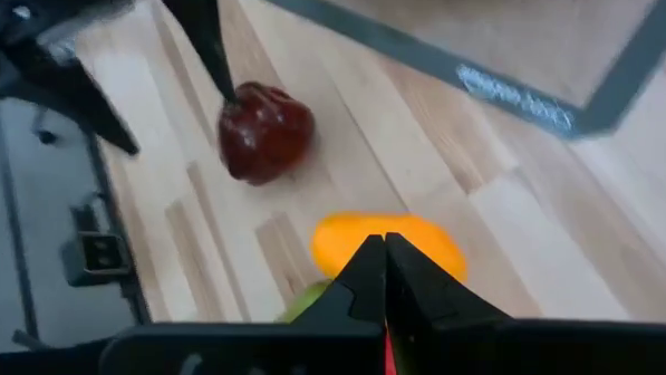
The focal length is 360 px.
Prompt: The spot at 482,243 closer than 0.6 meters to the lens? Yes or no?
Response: Yes.

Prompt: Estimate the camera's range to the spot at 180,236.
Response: 0.371 meters.

